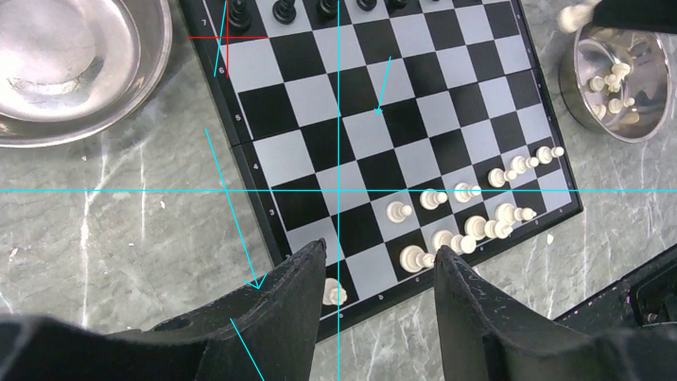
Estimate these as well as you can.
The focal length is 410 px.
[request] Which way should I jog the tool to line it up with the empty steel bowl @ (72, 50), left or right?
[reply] left
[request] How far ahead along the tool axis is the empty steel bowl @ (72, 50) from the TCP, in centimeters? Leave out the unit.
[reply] 14.0
